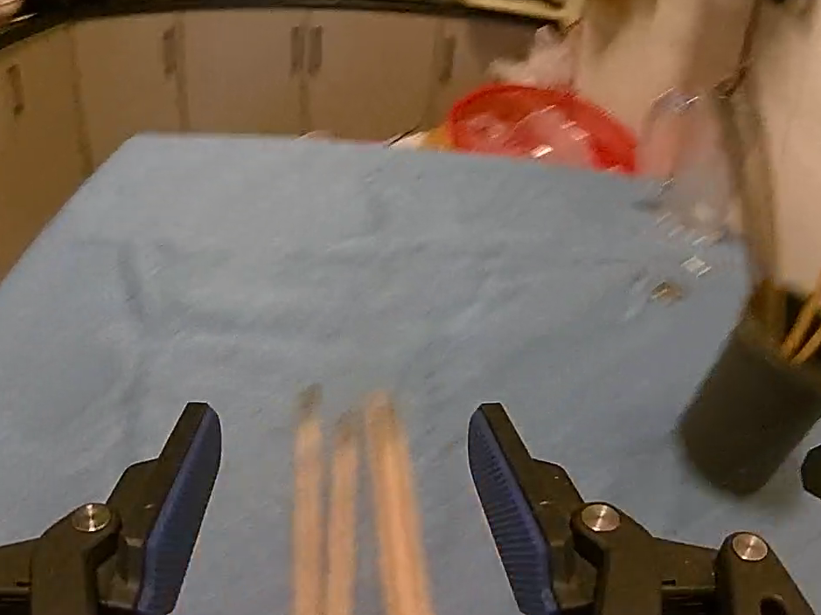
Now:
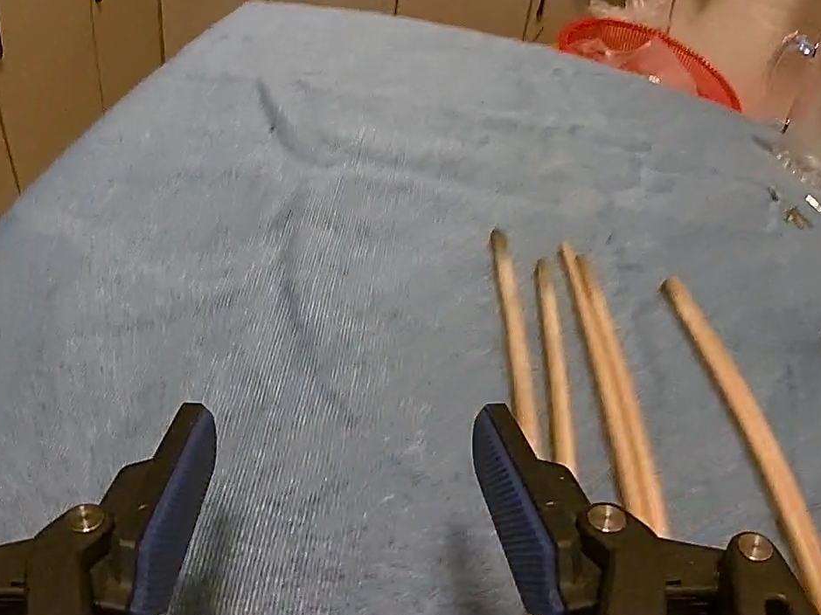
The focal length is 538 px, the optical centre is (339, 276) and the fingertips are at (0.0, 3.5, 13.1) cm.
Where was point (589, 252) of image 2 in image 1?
[400, 397]
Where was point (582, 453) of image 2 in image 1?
[360, 595]
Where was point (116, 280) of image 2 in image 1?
[2, 460]
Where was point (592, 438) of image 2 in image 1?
[371, 581]
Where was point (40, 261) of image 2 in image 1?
out of view
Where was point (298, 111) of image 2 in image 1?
[153, 276]
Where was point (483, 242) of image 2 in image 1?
[297, 401]
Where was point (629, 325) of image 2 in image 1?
[431, 466]
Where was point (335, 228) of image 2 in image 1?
[167, 404]
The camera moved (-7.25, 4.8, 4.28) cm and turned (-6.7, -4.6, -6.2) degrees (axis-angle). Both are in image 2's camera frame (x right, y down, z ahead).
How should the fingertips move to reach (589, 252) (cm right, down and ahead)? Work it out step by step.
Same point in image 1: (400, 397)
Lens distortion: too large to triangulate
Depth ≈ 25.1 cm
Right of the camera ≈ 12.6 cm
Down from the camera ≈ -1.2 cm
Offset = (right, down, depth) − fingertips = (12.6, -1.2, 25.1) − (0.0, 3.5, 13.1) = (12.6, -4.7, 12.0) cm
Would closing now pinch that exact spot? no
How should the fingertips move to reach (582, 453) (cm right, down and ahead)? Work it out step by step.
Same point in image 1: (360, 595)
Lens distortion: too large to triangulate
Depth ≈ 16.7 cm
Right of the camera ≈ 8.5 cm
Down from the camera ≈ 6.2 cm
Offset = (right, down, depth) − fingertips = (8.5, 6.2, 16.7) − (0.0, 3.5, 13.1) = (8.5, 2.7, 3.6) cm
Would closing now pinch that exact spot? no
